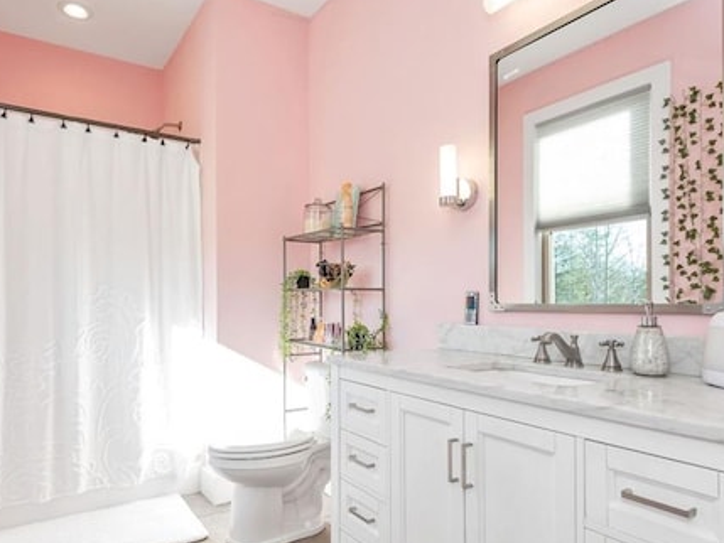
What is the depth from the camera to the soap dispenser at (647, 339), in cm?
133.2
